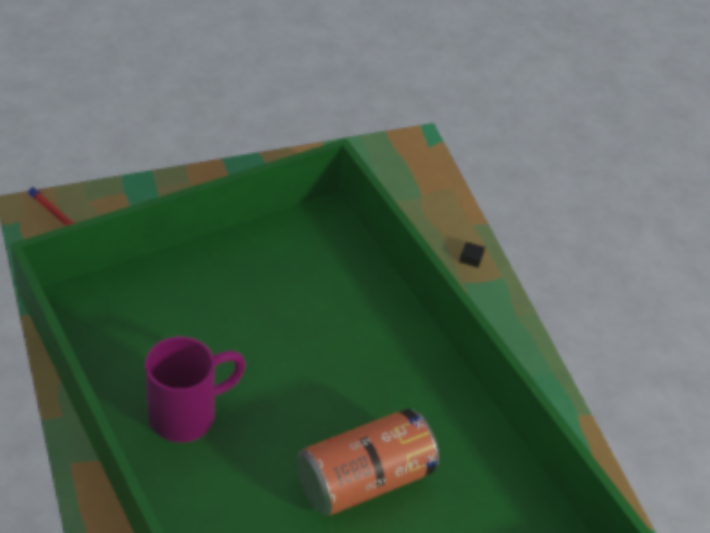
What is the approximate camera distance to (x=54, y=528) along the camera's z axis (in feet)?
6.982

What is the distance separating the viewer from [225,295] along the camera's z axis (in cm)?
139.0

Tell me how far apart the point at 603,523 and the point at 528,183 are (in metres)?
1.653

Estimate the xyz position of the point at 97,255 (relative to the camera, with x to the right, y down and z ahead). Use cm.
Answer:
(-28.0, -1.2, 138.2)

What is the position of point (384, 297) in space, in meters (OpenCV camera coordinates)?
(0.032, 0.033, 1.408)

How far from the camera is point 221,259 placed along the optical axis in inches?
56.09

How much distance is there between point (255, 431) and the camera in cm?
127.3

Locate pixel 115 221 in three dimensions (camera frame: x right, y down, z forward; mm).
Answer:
(-255, -48, 1359)

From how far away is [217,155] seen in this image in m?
2.780

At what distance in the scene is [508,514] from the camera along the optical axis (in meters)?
1.236

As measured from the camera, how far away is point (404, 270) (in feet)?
4.652

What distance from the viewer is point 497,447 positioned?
1.287m

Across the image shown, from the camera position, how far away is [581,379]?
245.1 cm
